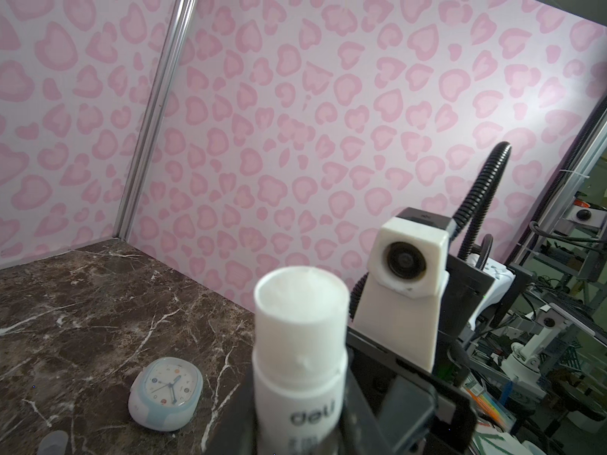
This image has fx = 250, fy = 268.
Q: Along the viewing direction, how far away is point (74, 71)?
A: Its depth is about 48.8 centimeters.
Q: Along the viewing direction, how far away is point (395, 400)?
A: Its depth is about 12.2 centimeters.
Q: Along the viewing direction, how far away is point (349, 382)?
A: Its depth is about 7.9 centimeters.
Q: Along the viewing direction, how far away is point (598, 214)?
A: Its depth is about 58.5 centimeters.
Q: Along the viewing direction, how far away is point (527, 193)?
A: Its depth is about 65.0 centimeters.
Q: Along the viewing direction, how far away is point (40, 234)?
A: Its depth is about 55.1 centimeters.
